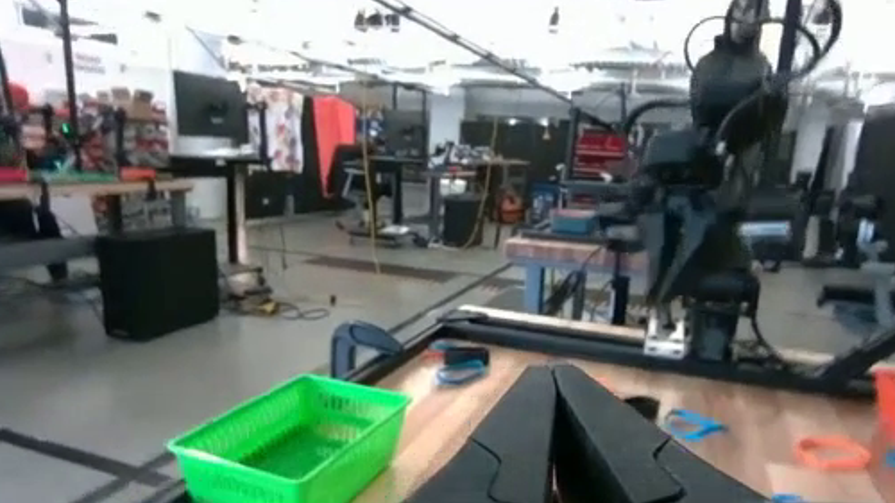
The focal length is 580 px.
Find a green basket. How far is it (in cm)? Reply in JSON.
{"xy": [298, 448], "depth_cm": 49.4}
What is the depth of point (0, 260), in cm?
273.6
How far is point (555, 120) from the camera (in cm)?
514.4
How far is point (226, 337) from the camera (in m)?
3.373
